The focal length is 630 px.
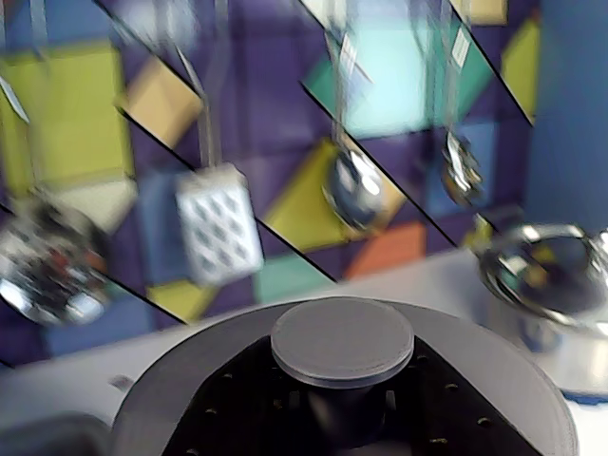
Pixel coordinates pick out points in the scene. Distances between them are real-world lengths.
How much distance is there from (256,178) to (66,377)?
0.129 metres

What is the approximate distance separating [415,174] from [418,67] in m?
0.058

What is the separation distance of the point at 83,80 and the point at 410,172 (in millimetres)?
172

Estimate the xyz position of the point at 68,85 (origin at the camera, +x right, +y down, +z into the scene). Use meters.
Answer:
(-0.108, -0.058, 0.255)

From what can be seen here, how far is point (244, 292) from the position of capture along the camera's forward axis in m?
0.310

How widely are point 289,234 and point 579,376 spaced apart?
0.491ft

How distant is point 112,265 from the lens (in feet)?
0.928

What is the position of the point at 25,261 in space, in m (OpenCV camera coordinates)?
(-0.132, 0.016, 0.264)

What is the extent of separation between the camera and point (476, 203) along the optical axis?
1.206 ft

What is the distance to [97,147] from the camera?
0.265 meters

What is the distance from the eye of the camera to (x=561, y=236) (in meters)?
0.289

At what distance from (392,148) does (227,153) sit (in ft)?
0.293

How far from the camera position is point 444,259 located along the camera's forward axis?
0.366 metres

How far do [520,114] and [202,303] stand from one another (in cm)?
20.7

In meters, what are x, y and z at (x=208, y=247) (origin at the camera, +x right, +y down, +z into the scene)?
(-0.052, 0.010, 0.275)

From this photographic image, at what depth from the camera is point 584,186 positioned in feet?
1.098

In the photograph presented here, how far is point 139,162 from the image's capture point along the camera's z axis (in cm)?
27.3

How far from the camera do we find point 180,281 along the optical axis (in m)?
0.295
